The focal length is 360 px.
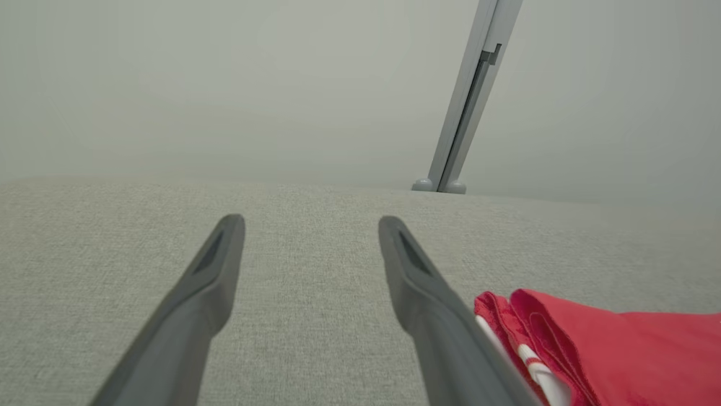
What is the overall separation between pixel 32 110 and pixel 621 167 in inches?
45.91

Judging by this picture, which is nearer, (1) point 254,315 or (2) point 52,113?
(1) point 254,315

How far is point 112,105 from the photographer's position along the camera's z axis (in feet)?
1.927

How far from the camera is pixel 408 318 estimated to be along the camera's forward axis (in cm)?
8.3

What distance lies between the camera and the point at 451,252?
0.314 m

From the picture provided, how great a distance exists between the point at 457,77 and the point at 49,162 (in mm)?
801

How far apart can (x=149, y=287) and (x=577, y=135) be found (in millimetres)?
777

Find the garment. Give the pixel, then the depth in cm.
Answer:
(655, 370), 19.4 cm

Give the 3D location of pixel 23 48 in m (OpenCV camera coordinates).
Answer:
(-0.569, -0.264, 0.518)

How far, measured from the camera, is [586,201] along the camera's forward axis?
0.811m

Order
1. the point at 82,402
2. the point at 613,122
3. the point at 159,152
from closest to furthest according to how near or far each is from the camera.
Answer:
the point at 82,402
the point at 159,152
the point at 613,122

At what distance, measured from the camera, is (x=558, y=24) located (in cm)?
61.1

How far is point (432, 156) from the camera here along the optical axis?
715 mm

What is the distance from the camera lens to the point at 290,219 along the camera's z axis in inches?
12.77

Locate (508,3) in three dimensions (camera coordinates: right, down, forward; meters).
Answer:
(0.238, -0.323, 0.586)

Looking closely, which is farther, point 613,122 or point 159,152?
point 613,122

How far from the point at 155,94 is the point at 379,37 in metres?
0.403

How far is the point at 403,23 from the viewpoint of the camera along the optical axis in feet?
1.905
